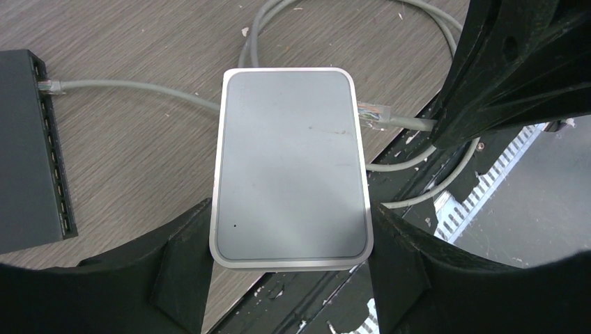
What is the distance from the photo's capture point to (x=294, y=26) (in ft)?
1.050

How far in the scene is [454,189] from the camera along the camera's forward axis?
342mm

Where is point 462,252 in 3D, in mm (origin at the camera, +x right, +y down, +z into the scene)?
(44, 22, 79)

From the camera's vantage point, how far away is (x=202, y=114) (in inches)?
11.43

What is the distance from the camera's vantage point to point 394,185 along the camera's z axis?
328mm

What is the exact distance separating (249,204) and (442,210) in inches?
10.99

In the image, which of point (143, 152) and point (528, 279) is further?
point (143, 152)

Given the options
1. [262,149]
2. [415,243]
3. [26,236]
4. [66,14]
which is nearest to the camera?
[415,243]

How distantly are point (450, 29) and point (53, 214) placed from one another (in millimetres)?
451

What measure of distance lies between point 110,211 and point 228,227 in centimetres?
19.5

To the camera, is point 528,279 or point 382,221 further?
point 382,221

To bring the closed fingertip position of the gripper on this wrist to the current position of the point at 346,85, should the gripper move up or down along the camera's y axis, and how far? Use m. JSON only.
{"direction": "up", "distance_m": 0.061}

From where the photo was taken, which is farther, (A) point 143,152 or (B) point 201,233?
(A) point 143,152

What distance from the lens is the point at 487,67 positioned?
114 mm

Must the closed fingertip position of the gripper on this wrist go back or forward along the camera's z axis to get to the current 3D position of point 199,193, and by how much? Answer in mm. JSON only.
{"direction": "forward", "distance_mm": 134}

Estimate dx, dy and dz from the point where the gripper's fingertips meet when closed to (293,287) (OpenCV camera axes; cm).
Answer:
(0.1, 9.8, 14.6)

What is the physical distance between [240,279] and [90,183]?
16.0 centimetres

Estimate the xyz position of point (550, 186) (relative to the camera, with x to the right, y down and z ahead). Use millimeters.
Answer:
(322, 22, 376)

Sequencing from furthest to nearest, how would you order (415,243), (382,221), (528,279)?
(382,221) → (415,243) → (528,279)

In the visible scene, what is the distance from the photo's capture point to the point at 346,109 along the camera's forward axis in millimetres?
150

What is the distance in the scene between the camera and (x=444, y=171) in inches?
13.47

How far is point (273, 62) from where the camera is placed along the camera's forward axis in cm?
31.1

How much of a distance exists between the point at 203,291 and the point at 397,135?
0.915 feet

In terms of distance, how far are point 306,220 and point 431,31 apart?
13.30 inches

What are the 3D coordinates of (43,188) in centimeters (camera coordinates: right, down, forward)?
(-19.8, 1.6, 23.4)

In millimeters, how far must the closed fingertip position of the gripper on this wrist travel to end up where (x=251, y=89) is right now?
61

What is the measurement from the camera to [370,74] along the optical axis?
13.19 inches
